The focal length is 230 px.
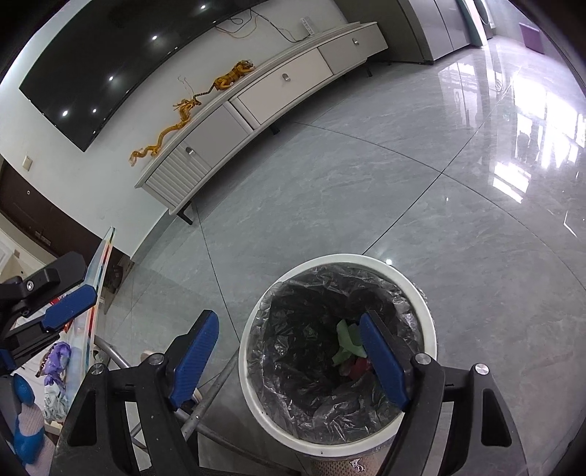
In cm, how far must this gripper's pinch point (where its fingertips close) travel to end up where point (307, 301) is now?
19.8

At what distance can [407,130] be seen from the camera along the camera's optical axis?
0.694 meters

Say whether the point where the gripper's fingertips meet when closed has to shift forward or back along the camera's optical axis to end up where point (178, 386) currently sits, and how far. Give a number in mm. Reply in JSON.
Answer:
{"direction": "back", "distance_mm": 66}

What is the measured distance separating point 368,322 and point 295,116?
144.0 cm

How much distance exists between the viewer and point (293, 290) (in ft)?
1.003

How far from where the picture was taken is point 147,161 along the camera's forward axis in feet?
3.625

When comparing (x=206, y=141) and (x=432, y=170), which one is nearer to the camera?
(x=432, y=170)

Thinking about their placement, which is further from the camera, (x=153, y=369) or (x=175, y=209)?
(x=175, y=209)

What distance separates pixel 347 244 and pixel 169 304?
0.853 meters

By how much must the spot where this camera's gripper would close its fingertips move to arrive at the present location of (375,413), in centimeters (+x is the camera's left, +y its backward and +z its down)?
(-8.9, -5.1, 12.9)

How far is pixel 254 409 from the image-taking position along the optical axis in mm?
234

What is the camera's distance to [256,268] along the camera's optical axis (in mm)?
749

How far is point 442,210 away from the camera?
49.4 centimetres

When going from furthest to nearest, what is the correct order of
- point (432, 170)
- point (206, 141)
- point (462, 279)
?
point (206, 141) → point (432, 170) → point (462, 279)

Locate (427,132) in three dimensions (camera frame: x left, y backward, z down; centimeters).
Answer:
(-52.2, -63.8, -46.4)

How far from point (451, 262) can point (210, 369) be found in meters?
0.760

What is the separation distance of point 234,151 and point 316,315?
1.034 m

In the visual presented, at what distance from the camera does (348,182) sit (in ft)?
2.368

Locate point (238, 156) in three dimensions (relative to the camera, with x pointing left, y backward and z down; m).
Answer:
(0.325, -1.317, -0.627)

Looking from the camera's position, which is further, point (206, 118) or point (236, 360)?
point (206, 118)

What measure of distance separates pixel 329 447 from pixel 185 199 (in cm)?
122.7

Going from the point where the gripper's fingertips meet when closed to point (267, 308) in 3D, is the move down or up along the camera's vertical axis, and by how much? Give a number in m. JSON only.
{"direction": "down", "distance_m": 0.036}

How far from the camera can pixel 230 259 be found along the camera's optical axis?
0.849 m

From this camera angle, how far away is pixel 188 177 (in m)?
1.044

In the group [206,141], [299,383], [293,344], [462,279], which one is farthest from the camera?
[206,141]

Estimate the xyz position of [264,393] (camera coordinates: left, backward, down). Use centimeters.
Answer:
(3.2, -24.9, 17.8)

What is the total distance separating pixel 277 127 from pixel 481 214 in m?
1.225
